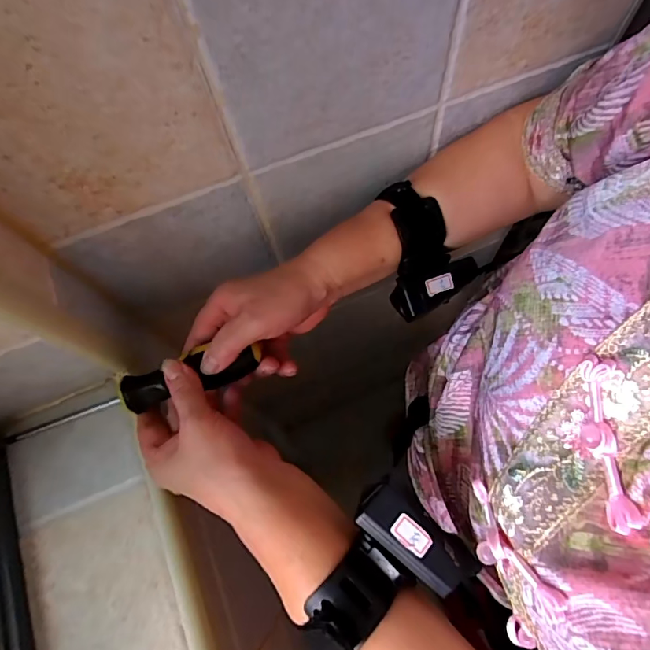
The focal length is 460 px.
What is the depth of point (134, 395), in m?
0.324
